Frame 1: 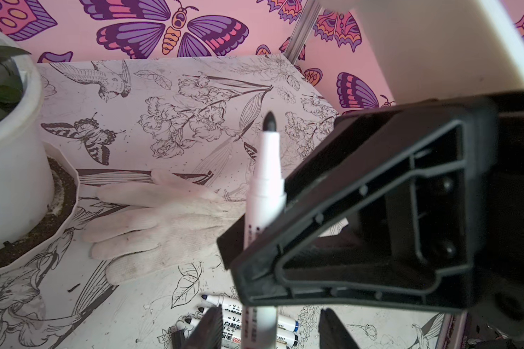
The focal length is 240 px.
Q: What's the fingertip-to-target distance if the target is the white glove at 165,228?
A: 25.1 centimeters.
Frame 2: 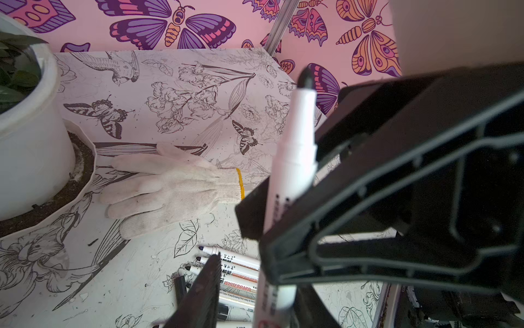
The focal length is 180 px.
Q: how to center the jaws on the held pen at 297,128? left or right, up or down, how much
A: 1.3 centimeters to the right; 7.2 centimeters up.
